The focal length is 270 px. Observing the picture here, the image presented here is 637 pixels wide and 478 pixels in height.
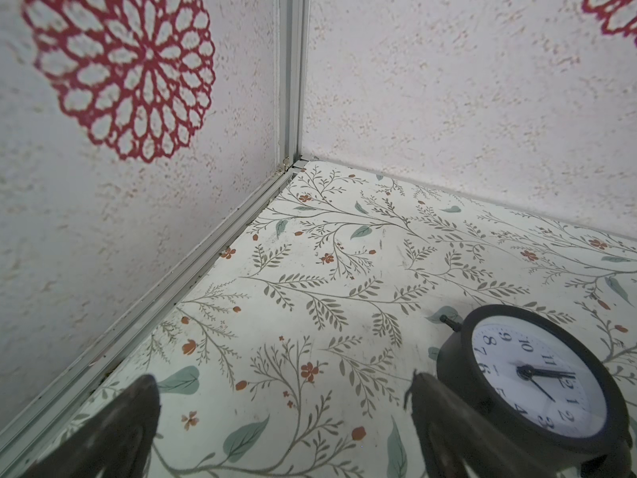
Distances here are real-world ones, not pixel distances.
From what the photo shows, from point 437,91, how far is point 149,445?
17.46 inches

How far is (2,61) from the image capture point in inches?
5.28

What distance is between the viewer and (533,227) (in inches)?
14.06

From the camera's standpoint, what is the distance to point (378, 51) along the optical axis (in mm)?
377

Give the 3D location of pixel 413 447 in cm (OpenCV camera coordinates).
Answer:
(5.8, 12.3, 17.6)

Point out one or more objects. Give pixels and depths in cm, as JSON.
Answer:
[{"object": "clock", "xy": [537, 381], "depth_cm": 18.5}]

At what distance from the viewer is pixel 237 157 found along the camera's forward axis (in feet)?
1.220

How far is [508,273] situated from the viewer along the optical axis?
11.68 inches

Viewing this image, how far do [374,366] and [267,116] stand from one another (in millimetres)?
364

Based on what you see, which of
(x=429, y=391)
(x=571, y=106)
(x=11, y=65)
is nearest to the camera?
(x=429, y=391)

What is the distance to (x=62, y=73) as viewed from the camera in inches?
6.38

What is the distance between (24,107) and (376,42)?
38.5 centimetres

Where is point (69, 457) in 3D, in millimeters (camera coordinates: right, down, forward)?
(-57, 47, 55)

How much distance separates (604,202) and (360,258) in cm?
34.0

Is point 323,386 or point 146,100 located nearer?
point 323,386

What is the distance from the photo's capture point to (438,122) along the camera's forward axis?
39.9cm

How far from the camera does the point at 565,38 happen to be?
31.6 cm

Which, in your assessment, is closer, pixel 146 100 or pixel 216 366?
pixel 216 366
